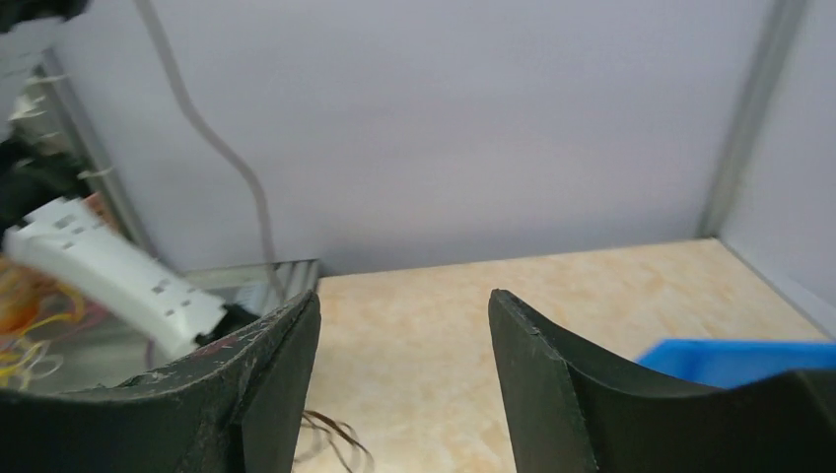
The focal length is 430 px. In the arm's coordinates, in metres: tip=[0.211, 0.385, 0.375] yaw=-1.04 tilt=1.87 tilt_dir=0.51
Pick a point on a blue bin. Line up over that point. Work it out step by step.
Blue bin: pixel (724, 364)
Spot straight below the gripper: below the picture
Offset right in the picture ≈ 0.309 m
Offset up in the picture ≈ 0.177 m
Picture right, in the arm's axes = (cos(yaw), sin(yaw)) = (cos(-1.04), sin(-1.04)) = (0.506, -0.862)
Picture up, in the arm's axes = (-sin(yaw), cos(yaw)) = (0.862, 0.506)
Move = offset right * picture right + offset up * picture up = 0.309 * (0.506, -0.862) + 0.177 * (0.862, 0.506) = (0.309, -0.177) m
Goal = tip + move = (0.211, 0.385) + (0.309, -0.177) = (0.520, 0.208) m
Distance to move = sqrt(0.309^2 + (-0.177)^2) = 0.356 m
Lined up before moving (within 0.02 m)? 0.356 >= 0.02, so no
